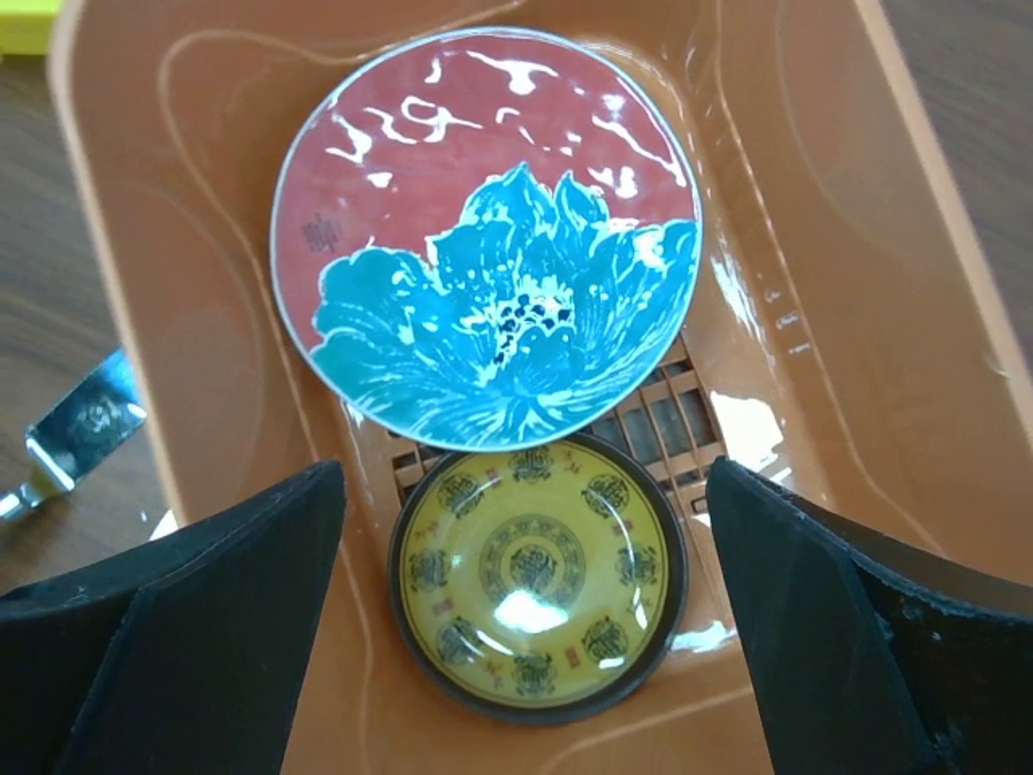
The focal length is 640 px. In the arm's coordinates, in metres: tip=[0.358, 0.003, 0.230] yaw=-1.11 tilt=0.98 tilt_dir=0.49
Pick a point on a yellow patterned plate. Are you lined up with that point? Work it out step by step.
Yellow patterned plate: pixel (539, 569)
Going straight down, the gripper lands at: (542, 467)
Gap right in the image ≈ -0.002 m
Gap up in the image ≈ -0.053 m
Image right, in the arm's axes = (cos(yaw), sin(yaw)) = (cos(-1.11), sin(-1.11)) = (0.445, -0.896)
Image up, in the arm's axes = (-sin(yaw), cos(yaw)) = (0.896, 0.445)
Move = gap right × image right + gap up × image up = -0.002 × (0.445, -0.896) + (-0.053) × (0.896, 0.445) = (-0.048, -0.022) m
Goal = tip + move = (0.358, 0.003) + (-0.048, -0.022) = (0.310, -0.019) m
Distance to move = √((-0.048)² + (-0.022)²) = 0.053 m
Lined up (within 0.02 m)? 0.053 ≥ 0.02, so no
